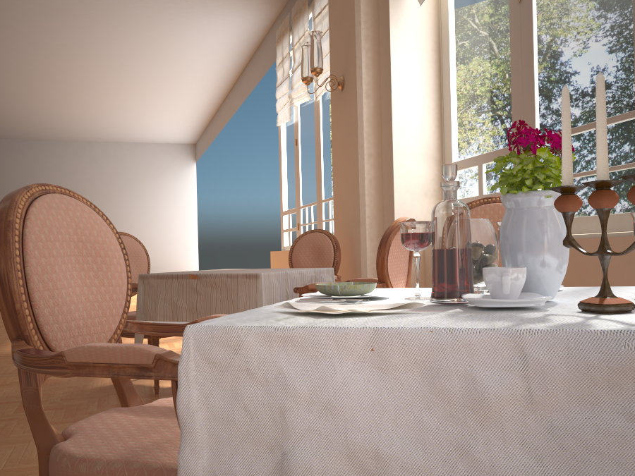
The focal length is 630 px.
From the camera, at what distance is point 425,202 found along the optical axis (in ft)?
13.3

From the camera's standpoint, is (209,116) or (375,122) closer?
(375,122)

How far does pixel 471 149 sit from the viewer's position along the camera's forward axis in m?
3.77

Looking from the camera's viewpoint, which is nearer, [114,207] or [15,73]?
[15,73]

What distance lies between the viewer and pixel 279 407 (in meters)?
0.76

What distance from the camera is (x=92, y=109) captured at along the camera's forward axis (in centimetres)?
1361

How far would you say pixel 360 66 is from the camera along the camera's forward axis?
13.6 ft

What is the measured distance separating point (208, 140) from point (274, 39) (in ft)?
23.1

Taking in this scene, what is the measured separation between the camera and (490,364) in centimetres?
69

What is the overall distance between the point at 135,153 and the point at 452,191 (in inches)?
692

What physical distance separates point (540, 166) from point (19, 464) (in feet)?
7.19

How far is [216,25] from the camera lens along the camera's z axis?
8.84m

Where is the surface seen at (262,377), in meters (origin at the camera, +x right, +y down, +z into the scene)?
(-0.07, 0.17, 0.77)

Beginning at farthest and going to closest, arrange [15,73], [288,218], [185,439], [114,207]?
[114,207], [15,73], [288,218], [185,439]

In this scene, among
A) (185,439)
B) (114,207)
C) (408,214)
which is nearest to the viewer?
(185,439)

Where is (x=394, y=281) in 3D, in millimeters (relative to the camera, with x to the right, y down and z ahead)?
(372, 208, 3017)

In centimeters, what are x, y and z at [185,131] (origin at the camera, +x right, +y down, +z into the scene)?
(-343, -276, 1626)

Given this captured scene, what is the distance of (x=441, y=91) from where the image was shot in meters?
4.10

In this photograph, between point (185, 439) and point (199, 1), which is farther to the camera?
point (199, 1)

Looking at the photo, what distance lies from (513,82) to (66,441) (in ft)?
9.61

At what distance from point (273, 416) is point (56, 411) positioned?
275cm

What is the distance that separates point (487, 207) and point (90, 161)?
55.2 ft

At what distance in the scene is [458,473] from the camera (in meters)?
0.70
